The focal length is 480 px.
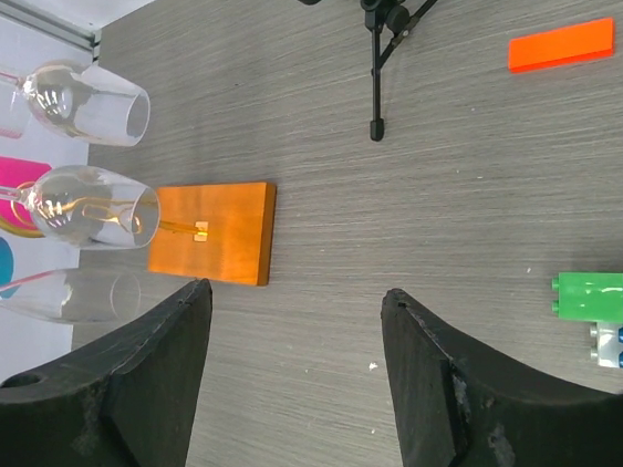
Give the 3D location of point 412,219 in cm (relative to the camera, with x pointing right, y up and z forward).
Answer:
(9.7, 1.3, 46.2)

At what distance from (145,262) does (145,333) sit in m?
0.645

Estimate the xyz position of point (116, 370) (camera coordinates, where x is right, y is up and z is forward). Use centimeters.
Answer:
(-3.3, -2.3, 7.9)

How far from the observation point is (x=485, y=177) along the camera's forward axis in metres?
0.424

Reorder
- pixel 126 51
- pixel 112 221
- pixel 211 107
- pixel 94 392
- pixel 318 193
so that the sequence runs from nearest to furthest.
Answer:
pixel 94 392
pixel 112 221
pixel 318 193
pixel 211 107
pixel 126 51

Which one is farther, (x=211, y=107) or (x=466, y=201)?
(x=211, y=107)

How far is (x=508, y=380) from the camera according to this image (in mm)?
74

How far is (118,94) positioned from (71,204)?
11.8 cm

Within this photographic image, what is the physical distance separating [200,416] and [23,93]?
1.381ft

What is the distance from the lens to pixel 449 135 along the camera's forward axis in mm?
448

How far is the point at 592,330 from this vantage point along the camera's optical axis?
1.115 feet

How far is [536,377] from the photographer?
7.8 centimetres

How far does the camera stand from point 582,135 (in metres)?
0.383

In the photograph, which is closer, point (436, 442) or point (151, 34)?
point (436, 442)

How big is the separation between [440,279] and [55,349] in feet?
2.329

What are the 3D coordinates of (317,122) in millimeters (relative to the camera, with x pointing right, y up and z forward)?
(6, 126, 544)

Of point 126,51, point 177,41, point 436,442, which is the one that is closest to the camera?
point 436,442

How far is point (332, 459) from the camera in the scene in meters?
0.484

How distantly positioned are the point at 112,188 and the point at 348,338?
266 mm

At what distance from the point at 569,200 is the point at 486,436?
37.1 centimetres

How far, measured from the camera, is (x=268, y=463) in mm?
532

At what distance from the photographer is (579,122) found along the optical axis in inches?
15.16

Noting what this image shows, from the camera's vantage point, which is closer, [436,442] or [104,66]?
[436,442]
